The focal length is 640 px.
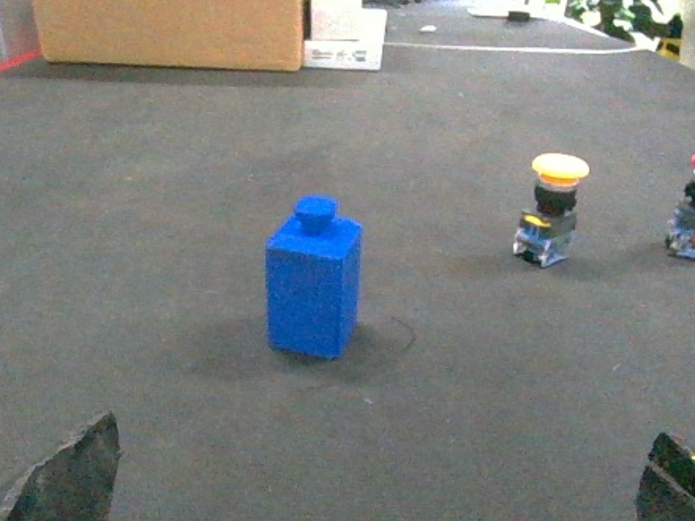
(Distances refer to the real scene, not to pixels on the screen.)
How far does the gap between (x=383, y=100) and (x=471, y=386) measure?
70.7 cm

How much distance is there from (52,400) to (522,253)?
0.357m

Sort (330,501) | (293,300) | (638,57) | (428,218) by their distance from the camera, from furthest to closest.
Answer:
(638,57)
(428,218)
(293,300)
(330,501)

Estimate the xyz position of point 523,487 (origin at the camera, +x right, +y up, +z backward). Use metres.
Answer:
(0.085, -0.110, -0.304)

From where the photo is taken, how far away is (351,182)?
0.670 m

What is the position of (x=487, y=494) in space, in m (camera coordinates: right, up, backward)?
(0.067, -0.112, -0.299)

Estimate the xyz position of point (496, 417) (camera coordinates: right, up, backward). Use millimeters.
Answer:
(81, -86, -347)

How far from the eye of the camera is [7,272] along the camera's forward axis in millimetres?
467

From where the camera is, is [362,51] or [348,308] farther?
[362,51]

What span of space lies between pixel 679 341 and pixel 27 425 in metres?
0.401

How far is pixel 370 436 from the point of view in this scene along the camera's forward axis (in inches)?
12.92

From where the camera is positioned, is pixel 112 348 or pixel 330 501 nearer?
pixel 330 501

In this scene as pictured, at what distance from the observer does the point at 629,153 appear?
2.628 ft

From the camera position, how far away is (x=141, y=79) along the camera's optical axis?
1069 millimetres

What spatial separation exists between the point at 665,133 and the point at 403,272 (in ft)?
1.955

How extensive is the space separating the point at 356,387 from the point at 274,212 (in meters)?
0.263

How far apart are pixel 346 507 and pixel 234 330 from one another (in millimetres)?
157

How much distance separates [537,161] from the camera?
1.594 ft

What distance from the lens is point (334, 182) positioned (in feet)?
2.192

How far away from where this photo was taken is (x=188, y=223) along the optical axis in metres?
0.557

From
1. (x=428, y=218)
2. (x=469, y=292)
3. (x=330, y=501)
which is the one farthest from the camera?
(x=428, y=218)

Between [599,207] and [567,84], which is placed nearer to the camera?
[599,207]

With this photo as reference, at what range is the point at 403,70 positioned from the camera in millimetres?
1220
